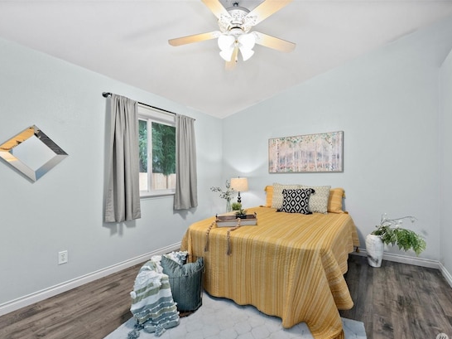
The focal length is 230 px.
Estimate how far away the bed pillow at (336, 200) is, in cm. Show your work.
Edges: (336, 187), (336, 213)
Actual size: about 36.5 cm
Size in the image = 213 - 187 = 26 px
Distance = focal length * actual size / size in the image = 230 * 36.5 / 26 = 322.9 cm
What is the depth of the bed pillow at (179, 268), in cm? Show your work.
Edges: (160, 264), (203, 267)
Actual size: about 36.4 cm
Size in the image = sqrt((203 - 160)^2 + (267 - 264)^2) = 43 px
Distance = focal length * actual size / size in the image = 230 * 36.4 / 43 = 194.7 cm
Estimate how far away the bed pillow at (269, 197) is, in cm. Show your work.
Edges: (268, 185), (268, 207)
Actual size: about 36.8 cm
Size in the image = 207 - 185 = 22 px
Distance = focal length * actual size / size in the image = 230 * 36.8 / 22 = 384.7 cm
